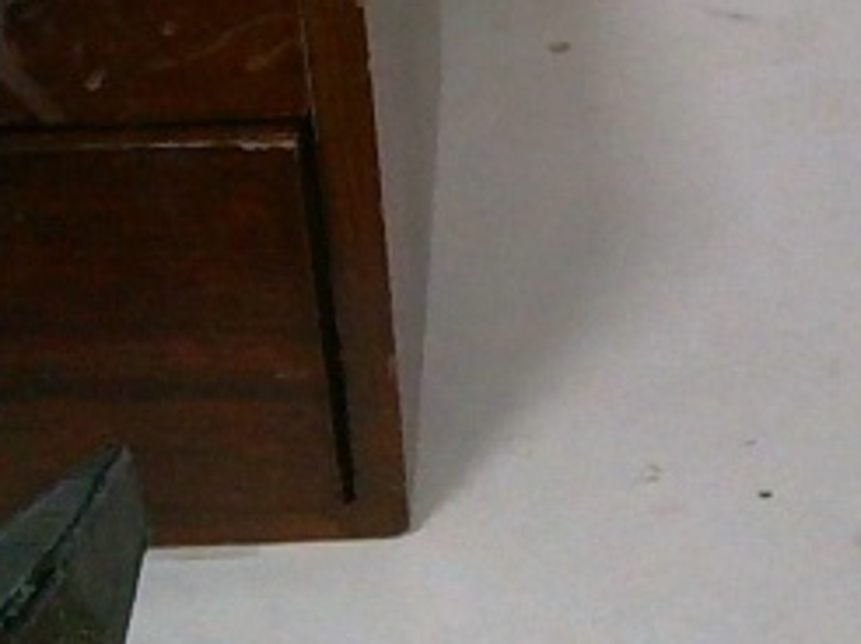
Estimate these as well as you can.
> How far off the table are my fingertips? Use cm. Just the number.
18.5
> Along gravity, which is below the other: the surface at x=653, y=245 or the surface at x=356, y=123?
surface at x=653, y=245
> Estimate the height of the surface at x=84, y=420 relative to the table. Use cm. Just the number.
4.9
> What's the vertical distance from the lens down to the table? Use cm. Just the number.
25.6
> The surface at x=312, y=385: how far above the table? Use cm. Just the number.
5.7
